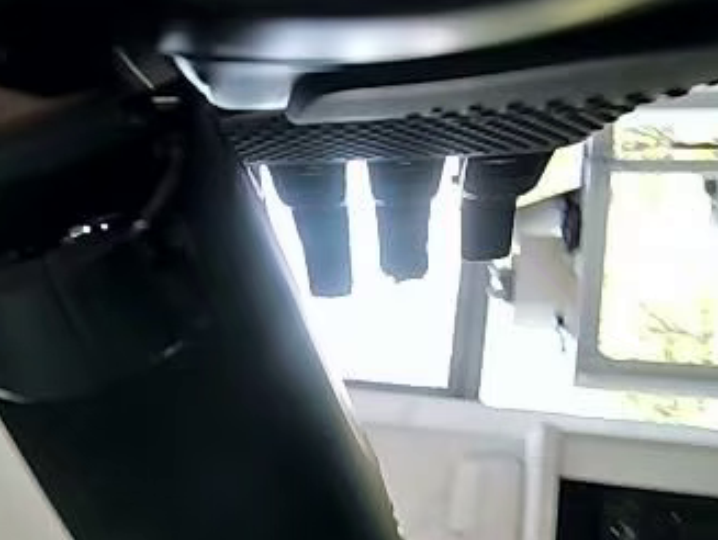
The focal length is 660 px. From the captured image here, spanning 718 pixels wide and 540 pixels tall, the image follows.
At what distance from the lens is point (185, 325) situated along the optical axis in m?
0.059

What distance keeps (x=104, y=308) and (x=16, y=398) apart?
0.013 metres

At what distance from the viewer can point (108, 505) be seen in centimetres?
6.4

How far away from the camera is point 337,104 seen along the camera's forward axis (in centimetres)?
6.5

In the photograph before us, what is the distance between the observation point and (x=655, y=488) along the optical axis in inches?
52.91

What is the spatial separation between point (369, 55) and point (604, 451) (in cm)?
149.2

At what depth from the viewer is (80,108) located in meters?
0.055

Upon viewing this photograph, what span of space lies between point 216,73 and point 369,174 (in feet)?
0.221

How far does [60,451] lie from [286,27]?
0.044 meters

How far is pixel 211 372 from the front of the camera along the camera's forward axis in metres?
0.061

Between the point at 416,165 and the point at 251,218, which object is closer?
the point at 251,218

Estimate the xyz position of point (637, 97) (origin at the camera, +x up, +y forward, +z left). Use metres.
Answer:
(0.017, 0.069, -0.028)

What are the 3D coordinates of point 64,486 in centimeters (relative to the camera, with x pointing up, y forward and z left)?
(-2.2, 6.3, 2.9)

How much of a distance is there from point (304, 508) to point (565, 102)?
0.165ft

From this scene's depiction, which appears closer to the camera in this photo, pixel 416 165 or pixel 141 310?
pixel 141 310

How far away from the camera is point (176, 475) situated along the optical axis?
0.064 metres

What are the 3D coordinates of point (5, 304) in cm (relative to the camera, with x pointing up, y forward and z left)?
(-0.3, 5.6, 3.1)

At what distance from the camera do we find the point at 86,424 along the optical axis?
61mm

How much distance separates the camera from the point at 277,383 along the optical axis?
64 mm

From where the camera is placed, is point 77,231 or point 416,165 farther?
point 416,165
